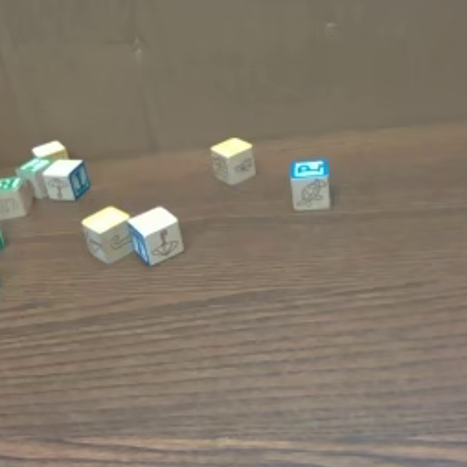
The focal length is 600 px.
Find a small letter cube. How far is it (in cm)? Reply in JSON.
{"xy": [309, 170], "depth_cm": 48.3}
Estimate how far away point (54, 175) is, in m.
0.576
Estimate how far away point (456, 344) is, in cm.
33.2
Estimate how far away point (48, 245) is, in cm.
51.4
